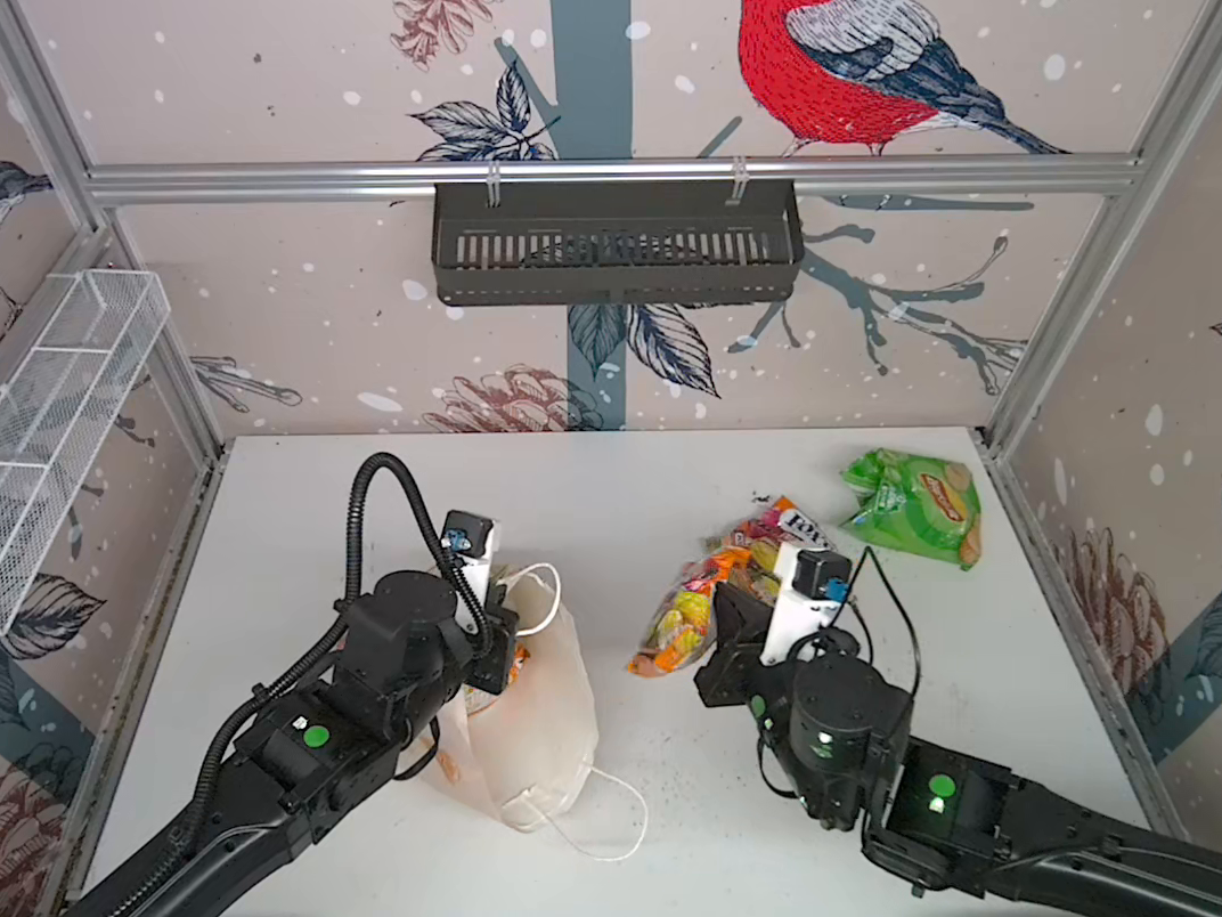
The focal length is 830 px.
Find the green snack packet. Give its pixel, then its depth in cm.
(927, 508), 103.5 cm
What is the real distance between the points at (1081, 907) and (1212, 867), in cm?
7.2
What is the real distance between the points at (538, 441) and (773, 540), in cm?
38.3
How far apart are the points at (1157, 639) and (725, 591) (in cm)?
59.5
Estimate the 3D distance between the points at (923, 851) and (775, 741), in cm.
11.4
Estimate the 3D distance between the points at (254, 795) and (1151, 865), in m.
0.52
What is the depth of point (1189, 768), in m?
0.90
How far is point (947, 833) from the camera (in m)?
0.51
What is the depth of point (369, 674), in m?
0.54
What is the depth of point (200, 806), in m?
0.48
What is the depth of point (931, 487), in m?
1.08
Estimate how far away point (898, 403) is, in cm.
122.1
